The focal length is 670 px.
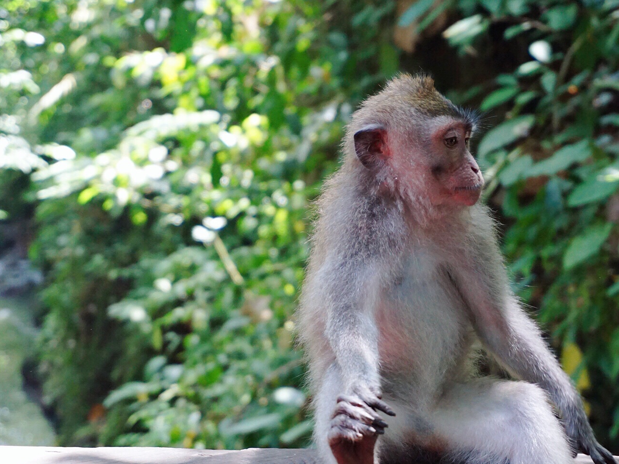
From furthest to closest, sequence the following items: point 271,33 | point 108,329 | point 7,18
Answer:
point 108,329 → point 271,33 → point 7,18

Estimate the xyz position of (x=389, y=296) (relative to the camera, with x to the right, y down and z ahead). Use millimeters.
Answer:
(252, 203, 2113)

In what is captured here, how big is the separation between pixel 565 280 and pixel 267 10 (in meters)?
2.81

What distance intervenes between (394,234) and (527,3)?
2.47m

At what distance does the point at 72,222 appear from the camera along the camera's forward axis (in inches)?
261

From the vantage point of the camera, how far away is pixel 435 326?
2140 mm

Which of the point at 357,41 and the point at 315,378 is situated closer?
the point at 315,378

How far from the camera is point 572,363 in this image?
353 cm

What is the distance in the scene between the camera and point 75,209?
660cm

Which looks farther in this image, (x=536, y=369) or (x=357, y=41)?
(x=357, y=41)

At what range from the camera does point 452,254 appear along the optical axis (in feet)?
7.44

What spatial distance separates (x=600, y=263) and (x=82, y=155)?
3642mm

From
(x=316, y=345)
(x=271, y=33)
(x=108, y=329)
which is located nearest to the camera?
(x=316, y=345)

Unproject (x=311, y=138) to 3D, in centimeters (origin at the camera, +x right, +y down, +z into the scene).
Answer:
(1, -60, 431)

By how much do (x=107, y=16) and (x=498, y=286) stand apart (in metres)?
4.37

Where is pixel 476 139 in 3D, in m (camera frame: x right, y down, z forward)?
(1.02, -0.57, 4.10)

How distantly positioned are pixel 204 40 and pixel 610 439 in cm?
384

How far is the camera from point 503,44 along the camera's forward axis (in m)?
4.92

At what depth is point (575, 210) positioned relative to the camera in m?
3.70

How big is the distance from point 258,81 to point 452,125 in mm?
2680

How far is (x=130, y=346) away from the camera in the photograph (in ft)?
21.0

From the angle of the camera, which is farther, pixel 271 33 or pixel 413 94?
pixel 271 33

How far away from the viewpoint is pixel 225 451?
2.27m
